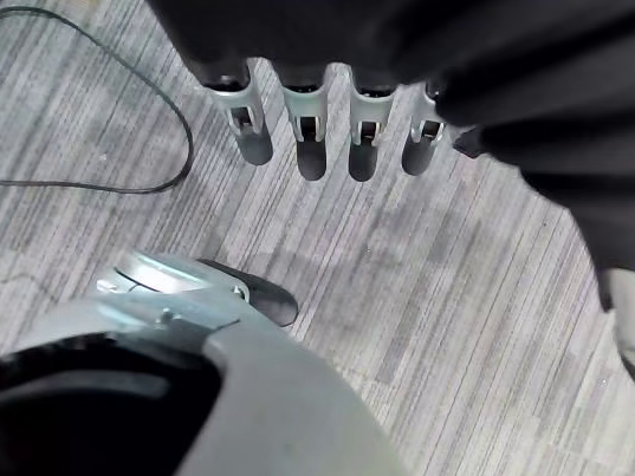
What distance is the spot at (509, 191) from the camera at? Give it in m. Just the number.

0.641

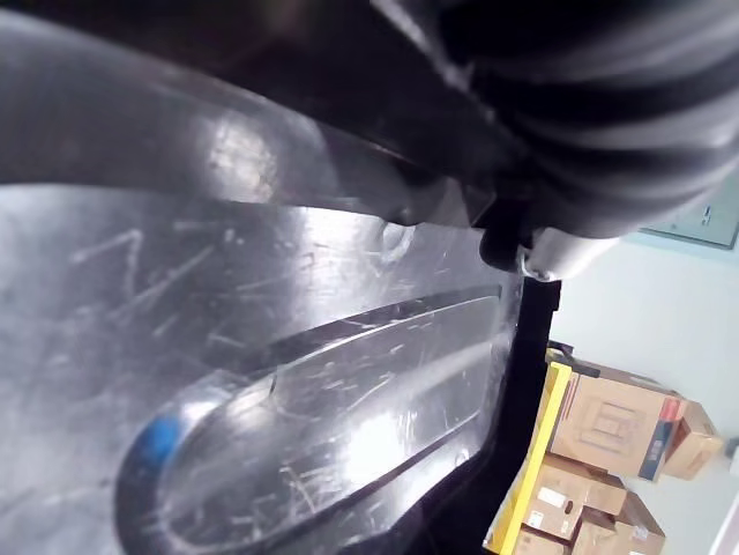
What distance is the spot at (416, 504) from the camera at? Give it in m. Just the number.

0.144

